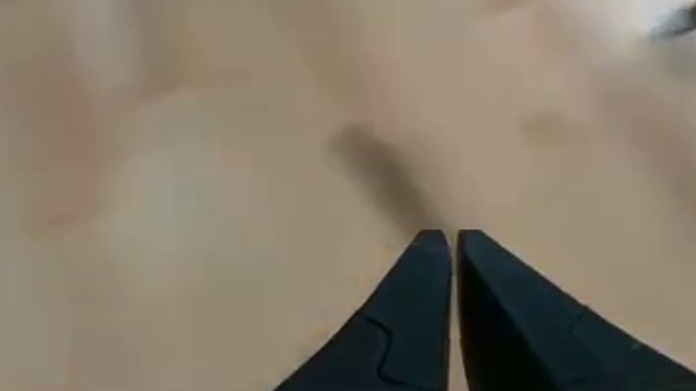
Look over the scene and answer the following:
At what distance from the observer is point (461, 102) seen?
28.0 cm

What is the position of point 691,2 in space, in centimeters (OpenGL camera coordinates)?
(17.8, 9.9, -30.5)

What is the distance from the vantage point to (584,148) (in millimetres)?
265

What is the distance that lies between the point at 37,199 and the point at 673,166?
0.264 metres

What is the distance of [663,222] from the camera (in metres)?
0.246

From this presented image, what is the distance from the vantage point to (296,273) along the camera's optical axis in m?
0.243

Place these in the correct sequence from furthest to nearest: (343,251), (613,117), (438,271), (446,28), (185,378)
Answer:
(446,28)
(613,117)
(343,251)
(185,378)
(438,271)

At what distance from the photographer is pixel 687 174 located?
0.840ft

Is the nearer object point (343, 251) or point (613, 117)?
point (343, 251)

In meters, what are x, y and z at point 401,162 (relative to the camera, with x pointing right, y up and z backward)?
(0.023, 0.014, -0.265)

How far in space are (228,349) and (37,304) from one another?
0.073 m

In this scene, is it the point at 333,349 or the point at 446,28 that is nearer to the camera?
the point at 333,349

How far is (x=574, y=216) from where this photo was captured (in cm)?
24.9

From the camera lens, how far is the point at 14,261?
0.252 m

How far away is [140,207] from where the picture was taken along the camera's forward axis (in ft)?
0.855

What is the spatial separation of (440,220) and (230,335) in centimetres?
9.0

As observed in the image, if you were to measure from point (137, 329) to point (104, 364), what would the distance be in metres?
0.015

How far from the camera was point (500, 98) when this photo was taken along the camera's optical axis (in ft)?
0.919

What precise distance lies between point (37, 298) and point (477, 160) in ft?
0.580

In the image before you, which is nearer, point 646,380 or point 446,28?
point 646,380

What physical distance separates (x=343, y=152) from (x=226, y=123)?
0.175ft

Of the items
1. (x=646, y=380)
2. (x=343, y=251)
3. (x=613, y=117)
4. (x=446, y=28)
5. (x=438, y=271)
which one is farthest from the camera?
(x=446, y=28)

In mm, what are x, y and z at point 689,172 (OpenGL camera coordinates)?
(146, 10, -257)
